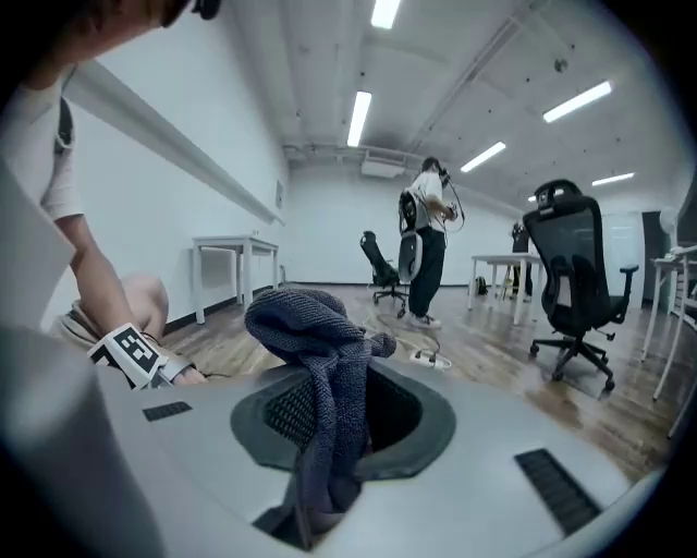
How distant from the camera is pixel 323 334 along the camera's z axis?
0.09 metres

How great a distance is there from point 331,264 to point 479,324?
10.273ft

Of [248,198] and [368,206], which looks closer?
[248,198]

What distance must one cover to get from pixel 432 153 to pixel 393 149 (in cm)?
97.5

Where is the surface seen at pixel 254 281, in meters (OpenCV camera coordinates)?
(-1.575, 0.086, 2.609)

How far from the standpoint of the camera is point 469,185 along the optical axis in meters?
3.68

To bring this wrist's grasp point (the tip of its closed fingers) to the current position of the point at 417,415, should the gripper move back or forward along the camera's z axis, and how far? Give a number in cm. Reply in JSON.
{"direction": "back", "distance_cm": 5.6}

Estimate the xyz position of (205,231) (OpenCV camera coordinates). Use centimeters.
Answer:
(-142.1, -45.4, 133.3)

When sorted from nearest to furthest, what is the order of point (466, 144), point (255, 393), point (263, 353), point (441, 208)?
point (255, 393) → point (263, 353) → point (441, 208) → point (466, 144)

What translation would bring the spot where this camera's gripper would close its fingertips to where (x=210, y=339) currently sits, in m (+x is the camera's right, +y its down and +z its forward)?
(-0.993, 0.410, 0.864)

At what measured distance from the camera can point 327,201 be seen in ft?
12.31

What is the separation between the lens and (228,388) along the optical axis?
0.05 m

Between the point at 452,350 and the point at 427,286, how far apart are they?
593 mm

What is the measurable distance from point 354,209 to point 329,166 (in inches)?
51.09

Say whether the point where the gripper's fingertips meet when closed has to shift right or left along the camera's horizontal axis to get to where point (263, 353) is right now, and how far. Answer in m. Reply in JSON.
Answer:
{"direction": "left", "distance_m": 0.523}

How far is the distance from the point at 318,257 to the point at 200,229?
271.1 cm

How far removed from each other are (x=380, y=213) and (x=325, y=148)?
195.2 cm

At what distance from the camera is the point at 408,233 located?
1.45 m

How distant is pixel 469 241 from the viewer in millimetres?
4064

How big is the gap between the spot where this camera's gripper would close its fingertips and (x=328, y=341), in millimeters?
19

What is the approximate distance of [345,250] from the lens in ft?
12.76

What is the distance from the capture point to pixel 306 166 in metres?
3.60

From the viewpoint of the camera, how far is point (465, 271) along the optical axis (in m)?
4.14

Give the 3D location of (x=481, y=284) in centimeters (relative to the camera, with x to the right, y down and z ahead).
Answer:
(314.6, 19.3, 320.1)

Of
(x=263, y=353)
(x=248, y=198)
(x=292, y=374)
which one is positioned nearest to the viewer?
(x=292, y=374)

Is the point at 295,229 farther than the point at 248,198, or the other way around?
the point at 295,229

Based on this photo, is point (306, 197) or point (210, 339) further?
point (306, 197)
